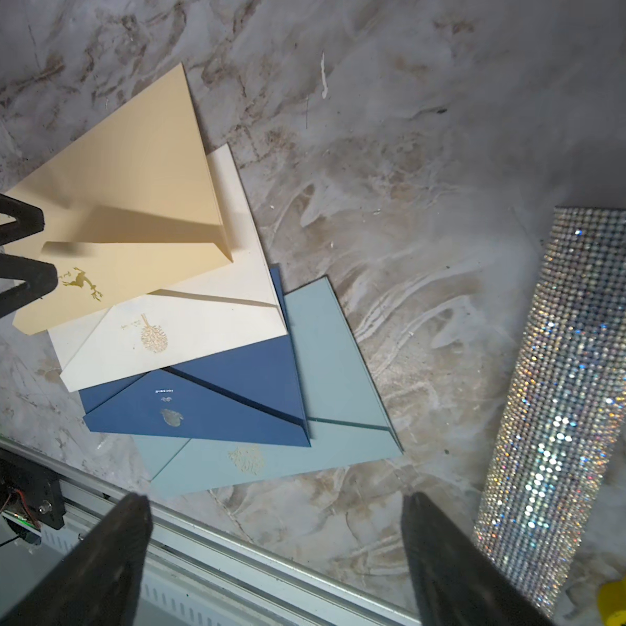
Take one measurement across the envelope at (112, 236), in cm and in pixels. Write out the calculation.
True size ≈ 11.0 cm
Endpoints: (78, 138), (133, 297)
Apparent size = √((133 − 78)² + (297 − 138)²) = 168 px
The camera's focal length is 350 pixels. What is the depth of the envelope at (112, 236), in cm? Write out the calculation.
Depth = focal length × true size / apparent size = 350 × 11.0 / 168 = 22.9 cm
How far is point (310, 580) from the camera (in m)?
0.271
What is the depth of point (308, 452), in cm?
23.9
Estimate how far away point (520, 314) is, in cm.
16.7
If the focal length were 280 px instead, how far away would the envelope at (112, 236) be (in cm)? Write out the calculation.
Depth = focal length × true size / apparent size = 280 × 11.0 / 168 = 18.3 cm
